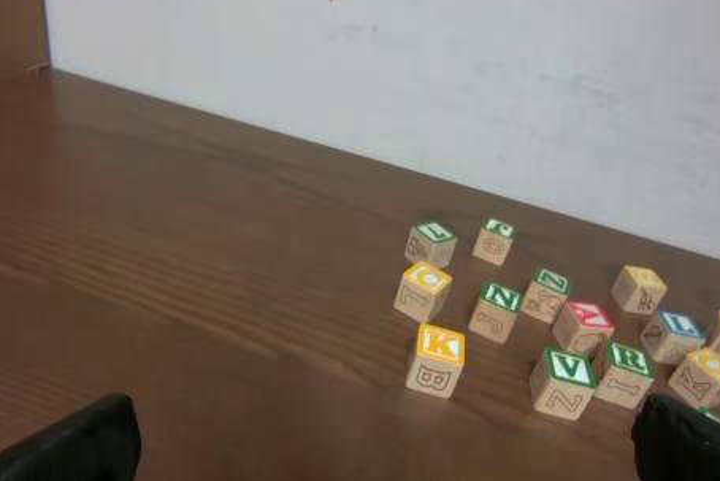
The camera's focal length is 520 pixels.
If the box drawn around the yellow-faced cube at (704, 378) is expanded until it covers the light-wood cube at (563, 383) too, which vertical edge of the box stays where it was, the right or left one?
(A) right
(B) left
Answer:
A
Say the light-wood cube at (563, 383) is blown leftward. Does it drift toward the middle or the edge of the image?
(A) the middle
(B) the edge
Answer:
A
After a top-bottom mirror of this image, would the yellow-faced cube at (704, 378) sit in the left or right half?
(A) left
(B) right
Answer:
B
